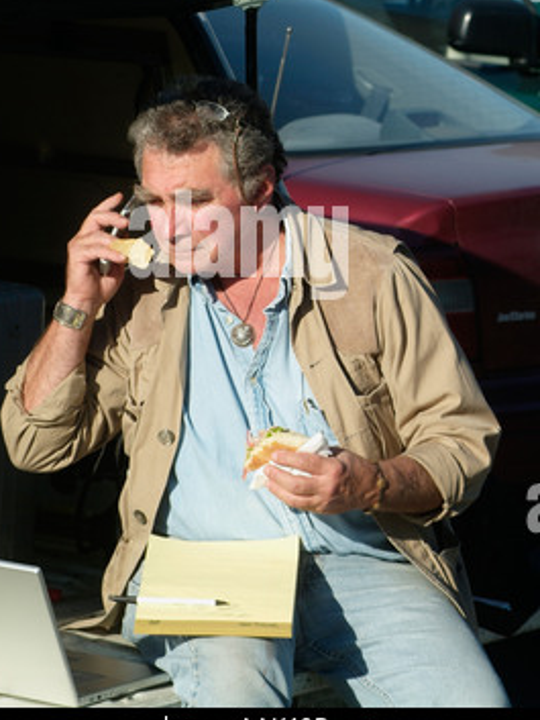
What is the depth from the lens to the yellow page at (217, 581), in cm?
659.4
